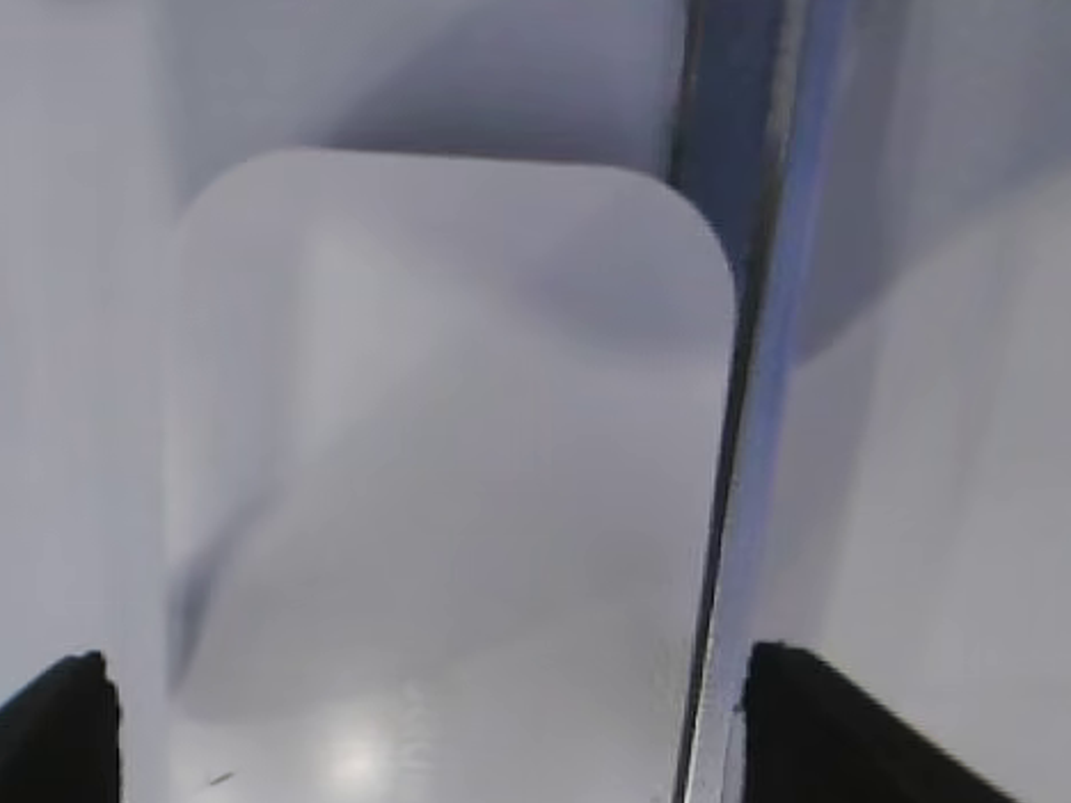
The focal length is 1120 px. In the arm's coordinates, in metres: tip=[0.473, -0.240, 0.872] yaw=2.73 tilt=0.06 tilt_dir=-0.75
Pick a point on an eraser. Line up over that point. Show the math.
Eraser: pixel (442, 598)
Where the gripper would land: (428, 666)
Offset right in the picture ≈ 0.001 m
Offset up in the picture ≈ 0.009 m
Picture right, in the arm's axes = (cos(yaw), sin(yaw)) = (cos(2.73), sin(2.73)) = (-0.916, 0.400)
Picture up, in the arm's axes = (-sin(yaw), cos(yaw)) = (-0.400, -0.916)
Move = offset right × picture right + offset up × picture up = 0.001 × (-0.916, 0.400) + 0.009 × (-0.400, -0.916) = (-0.005, -0.008) m
Goal = tip + move = (0.473, -0.240) + (-0.005, -0.008) = (0.468, -0.248) m
Length of the move = √((-0.005)² + (-0.008)²) = 0.009 m
Lined up before the move (within 0.02 m)? 0.009 < 0.02, so yes
